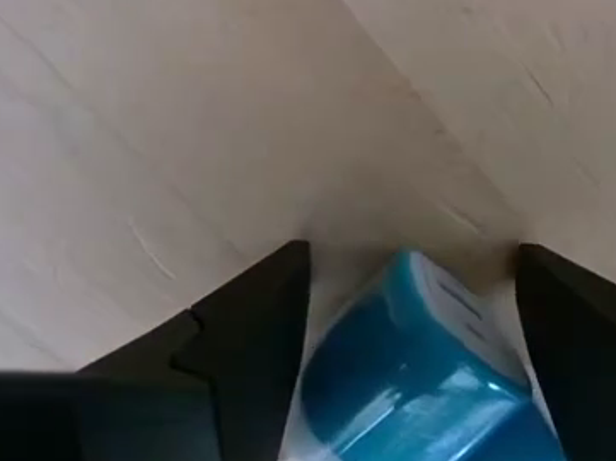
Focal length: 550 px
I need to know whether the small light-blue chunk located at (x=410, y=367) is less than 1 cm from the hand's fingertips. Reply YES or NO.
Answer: NO.
